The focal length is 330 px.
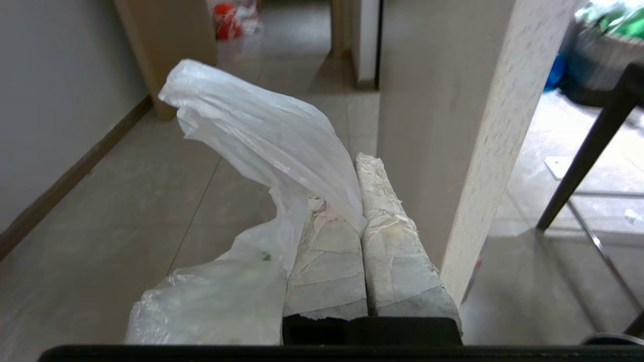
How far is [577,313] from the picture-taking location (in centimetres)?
89.9

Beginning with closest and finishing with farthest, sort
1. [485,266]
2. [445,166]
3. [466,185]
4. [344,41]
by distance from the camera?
[466,185]
[445,166]
[485,266]
[344,41]

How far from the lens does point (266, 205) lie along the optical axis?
4.112 ft

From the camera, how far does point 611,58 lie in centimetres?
165.6

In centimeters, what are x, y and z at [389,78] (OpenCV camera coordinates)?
(14.5, -22.9, 70.4)

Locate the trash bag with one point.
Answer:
(261,146)

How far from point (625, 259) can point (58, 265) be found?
1850mm

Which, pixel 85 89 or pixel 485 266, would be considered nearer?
pixel 485 266

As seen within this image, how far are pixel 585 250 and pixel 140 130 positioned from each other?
206.2 centimetres

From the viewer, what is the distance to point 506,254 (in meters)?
1.067

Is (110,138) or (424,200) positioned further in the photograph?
(110,138)

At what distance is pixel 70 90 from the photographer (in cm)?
140.7

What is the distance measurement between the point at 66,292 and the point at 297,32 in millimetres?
2943

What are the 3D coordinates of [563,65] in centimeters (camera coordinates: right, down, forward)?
(144.0, -70.9, 192.8)

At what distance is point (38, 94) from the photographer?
1.253 metres

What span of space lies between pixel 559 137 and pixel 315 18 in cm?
297.4

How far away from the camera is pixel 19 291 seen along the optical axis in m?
0.998

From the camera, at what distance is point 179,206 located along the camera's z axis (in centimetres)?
127.3
